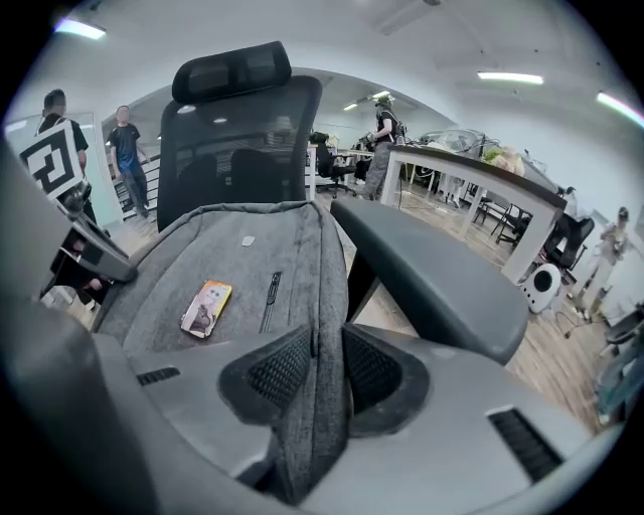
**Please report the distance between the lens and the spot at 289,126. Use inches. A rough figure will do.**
13 inches

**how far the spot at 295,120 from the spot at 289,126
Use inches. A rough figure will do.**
1 inch

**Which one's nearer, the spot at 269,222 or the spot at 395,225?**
The spot at 395,225

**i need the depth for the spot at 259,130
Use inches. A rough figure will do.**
12 inches

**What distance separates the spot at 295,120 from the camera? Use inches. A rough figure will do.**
13 inches

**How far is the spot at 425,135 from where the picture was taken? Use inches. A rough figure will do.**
24 inches

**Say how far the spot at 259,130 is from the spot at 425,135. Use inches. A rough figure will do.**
33 inches

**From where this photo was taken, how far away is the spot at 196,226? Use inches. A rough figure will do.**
9 inches

